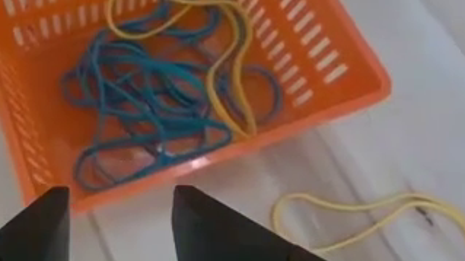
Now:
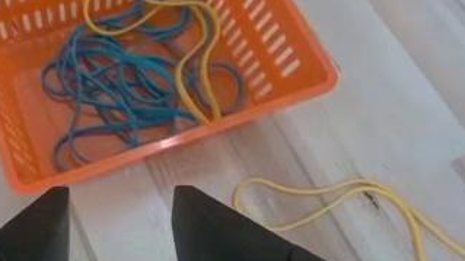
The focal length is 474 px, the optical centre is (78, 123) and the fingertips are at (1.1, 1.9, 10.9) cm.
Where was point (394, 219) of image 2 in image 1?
[452, 237]
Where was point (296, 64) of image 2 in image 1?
[342, 69]
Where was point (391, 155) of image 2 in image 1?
[449, 167]
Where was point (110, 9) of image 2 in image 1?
[133, 11]
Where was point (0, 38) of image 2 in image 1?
[16, 45]
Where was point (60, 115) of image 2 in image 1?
[82, 127]
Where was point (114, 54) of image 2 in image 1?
[139, 61]
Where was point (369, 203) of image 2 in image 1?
[423, 219]
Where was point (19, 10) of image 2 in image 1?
[36, 15]
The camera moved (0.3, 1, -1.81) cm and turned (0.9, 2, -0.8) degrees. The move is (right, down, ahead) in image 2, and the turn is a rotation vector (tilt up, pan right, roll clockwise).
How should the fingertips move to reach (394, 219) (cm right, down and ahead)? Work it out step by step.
Match in image 1: (452, 237)
Lens distortion: small
With the camera's turn undone = (452, 237) rotated by (-0.9, -2, 0.8) degrees = (426, 247)
Shift in x = 426 - 394 = 32 px
Pixels from centre = 426 - 78 = 348 px
Depth = (focal length * move right - pixels from centre * move ahead) / shift = (474 * 0.3 - 348 * (-1.81)) / 32 = (142.2 - (-629.88)) / 32 = 772.08 / 32 = 24.1 cm
Right of the camera ≈ 16.3 cm
Down from the camera ≈ 4.9 cm
Offset = (right, down, depth) - fingertips = (16.3, 4.9, 24.1) - (1.1, 1.9, 10.9) = (15.2, 3.0, 13.2) cm
Between the fingers? no
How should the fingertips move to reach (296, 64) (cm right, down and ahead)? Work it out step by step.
Match in image 1: (342, 69)
Lens distortion: small
With the camera's turn undone = (342, 69) rotated by (-0.9, -2, 0.8) degrees = (321, 81)
Shift in x = 321 - 296 = 25 px
Pixels from centre = 321 - 78 = 243 px
Depth = (focal length * move right - pixels from centre * move ahead) / shift = (474 * 0.3 - 243 * (-1.81)) / 25 = (142.2 - (-439.83)) / 25 = 582.03 / 25 = 23.3 cm
Right of the camera = (x - centre x) * depth / focal length = (296 - 78) * 23.3 / 474 = 10.7 cm
Down from the camera = (y - centre y) * depth / focal length = (64 - 123) * 23.3 / 474 = -2.9 cm
Offset = (right, down, depth) - fingertips = (10.7, -2.9, 23.3) - (1.1, 1.9, 10.9) = (9.6, -4.8, 12.4) cm
Between the fingers? no
